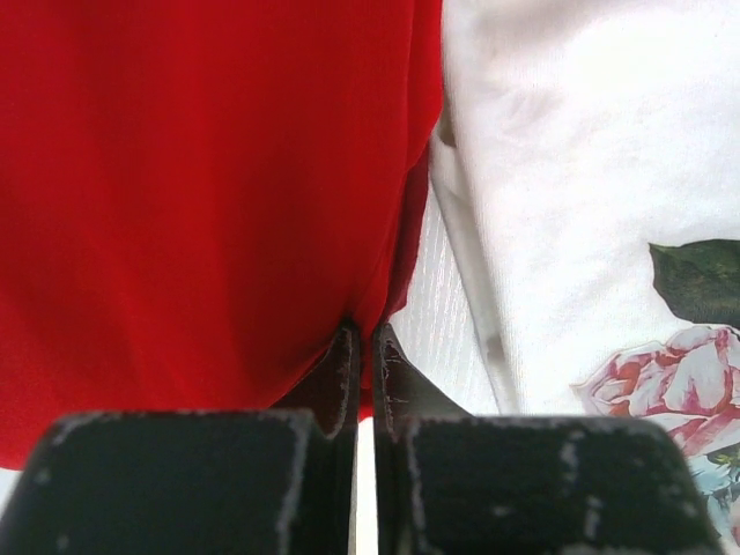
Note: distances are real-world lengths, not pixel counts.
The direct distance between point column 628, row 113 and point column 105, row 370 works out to 19.3 cm.
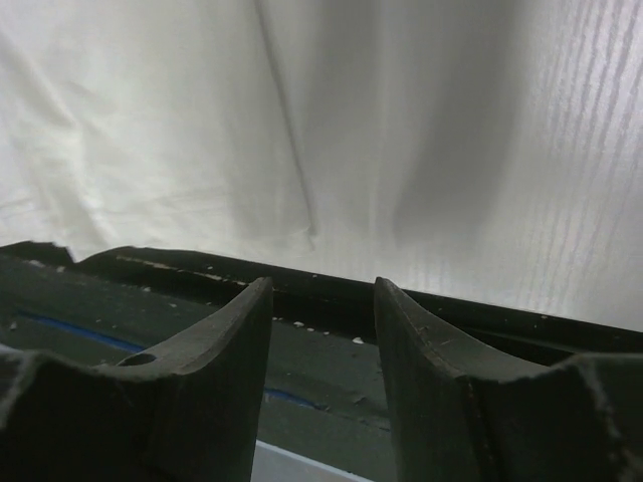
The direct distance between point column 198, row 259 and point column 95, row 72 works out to 10.2 cm.
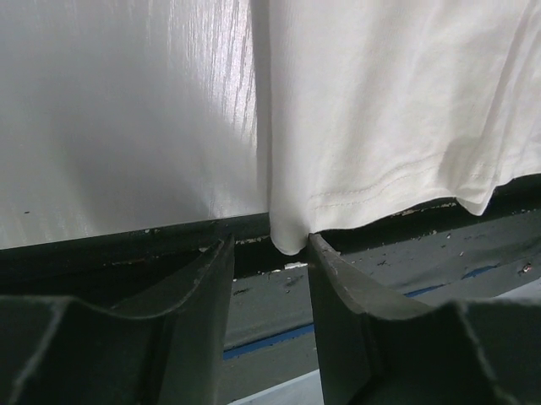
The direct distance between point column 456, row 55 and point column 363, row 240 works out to 9.9 cm.
